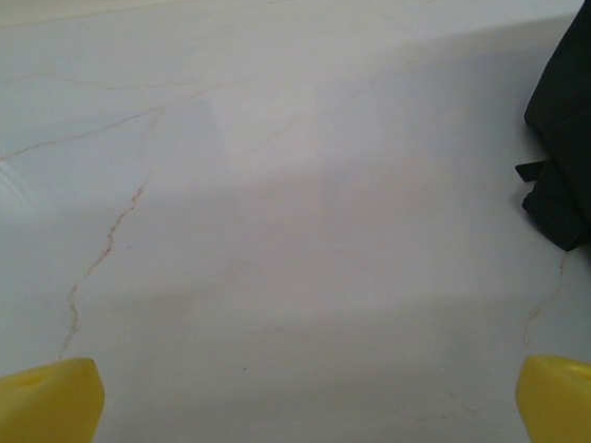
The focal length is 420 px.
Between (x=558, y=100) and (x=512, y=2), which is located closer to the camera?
(x=558, y=100)

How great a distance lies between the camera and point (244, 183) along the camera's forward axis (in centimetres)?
22.0

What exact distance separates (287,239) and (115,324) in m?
0.083

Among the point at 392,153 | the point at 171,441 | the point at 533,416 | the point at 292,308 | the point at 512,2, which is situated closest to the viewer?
the point at 533,416

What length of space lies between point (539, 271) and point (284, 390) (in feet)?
0.384

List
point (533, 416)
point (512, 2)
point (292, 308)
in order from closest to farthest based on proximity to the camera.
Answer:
point (533, 416), point (292, 308), point (512, 2)

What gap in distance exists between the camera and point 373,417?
14.5 cm

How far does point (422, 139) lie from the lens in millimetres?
228

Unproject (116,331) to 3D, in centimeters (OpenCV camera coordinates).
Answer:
(-7.5, 4.6, 17.4)

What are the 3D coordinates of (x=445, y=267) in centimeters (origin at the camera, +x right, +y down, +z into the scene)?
(6.5, 2.0, 17.8)

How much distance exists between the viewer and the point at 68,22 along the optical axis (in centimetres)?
35.9

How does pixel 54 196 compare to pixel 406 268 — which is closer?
pixel 406 268

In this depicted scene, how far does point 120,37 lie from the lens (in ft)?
1.093

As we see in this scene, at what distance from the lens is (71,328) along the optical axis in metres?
0.177

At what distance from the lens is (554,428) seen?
0.081 meters

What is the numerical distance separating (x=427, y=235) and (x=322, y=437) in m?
0.097

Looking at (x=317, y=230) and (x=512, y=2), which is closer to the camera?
(x=317, y=230)

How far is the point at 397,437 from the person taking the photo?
0.140 meters

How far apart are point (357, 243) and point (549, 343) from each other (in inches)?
3.34

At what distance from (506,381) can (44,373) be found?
14.5cm

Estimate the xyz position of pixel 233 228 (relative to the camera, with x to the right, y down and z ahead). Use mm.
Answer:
(-30, 3, 202)

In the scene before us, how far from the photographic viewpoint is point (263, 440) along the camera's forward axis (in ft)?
0.472

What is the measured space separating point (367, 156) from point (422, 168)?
29 mm
